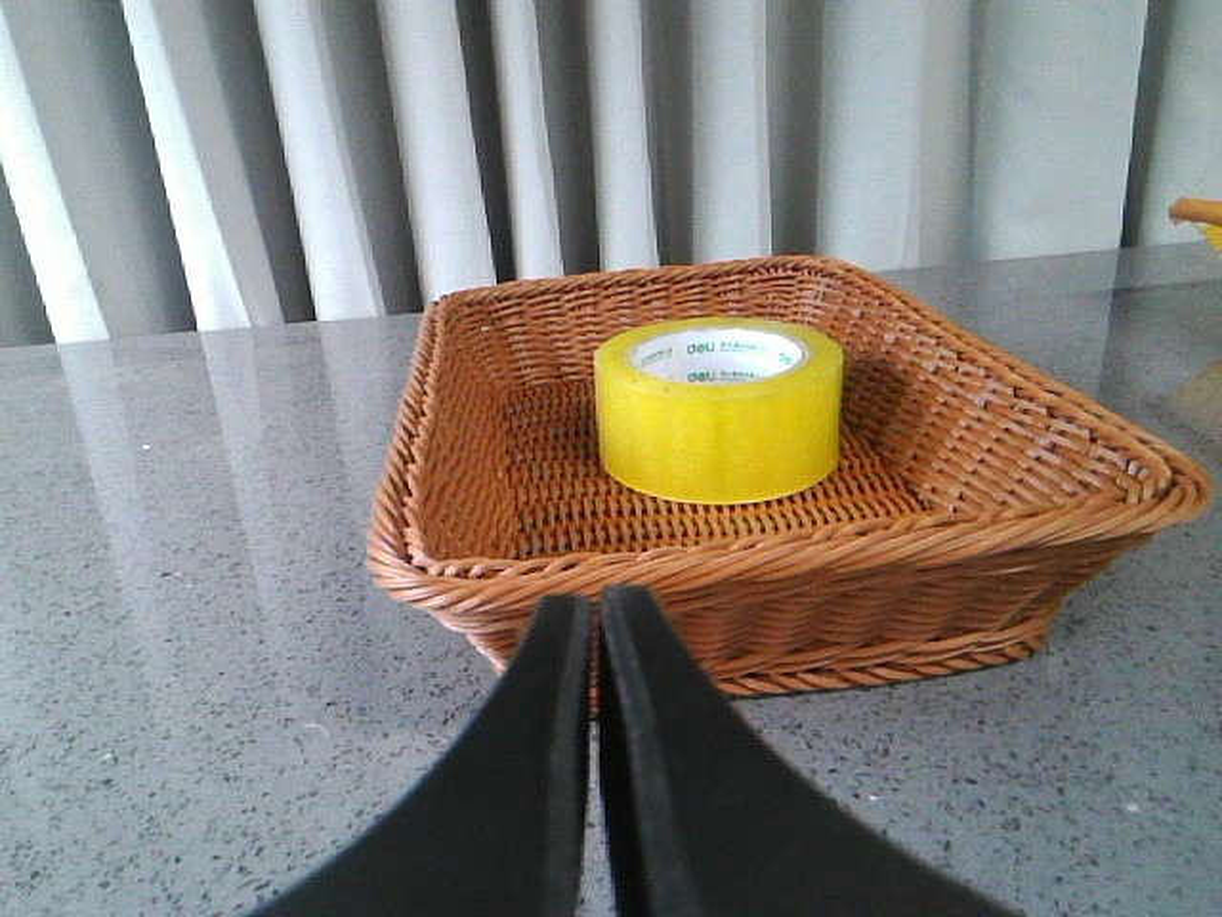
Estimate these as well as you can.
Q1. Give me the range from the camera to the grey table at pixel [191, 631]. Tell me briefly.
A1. Looks like 34.7 cm.

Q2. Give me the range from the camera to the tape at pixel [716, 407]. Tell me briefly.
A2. Looks like 37.0 cm.

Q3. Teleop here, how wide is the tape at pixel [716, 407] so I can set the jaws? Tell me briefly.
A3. 10.5 cm, roughly.

